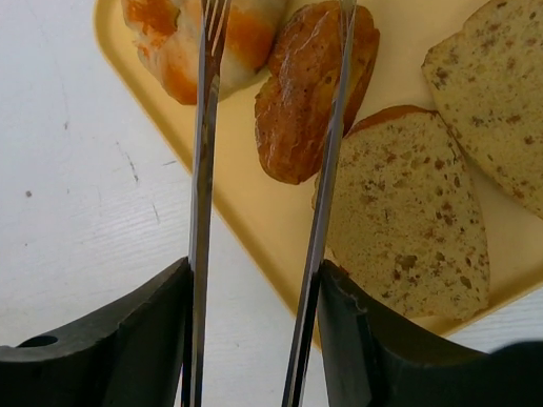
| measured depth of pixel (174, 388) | 11.7 centimeters |
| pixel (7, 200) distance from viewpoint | 35.7 centimeters |
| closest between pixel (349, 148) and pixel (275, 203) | pixel (349, 148) |
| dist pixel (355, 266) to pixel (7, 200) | 30.7 centimeters |
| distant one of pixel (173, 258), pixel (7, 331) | pixel (7, 331) |
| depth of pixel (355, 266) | 23.1 centimeters |
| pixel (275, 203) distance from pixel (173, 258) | 9.4 centimeters |
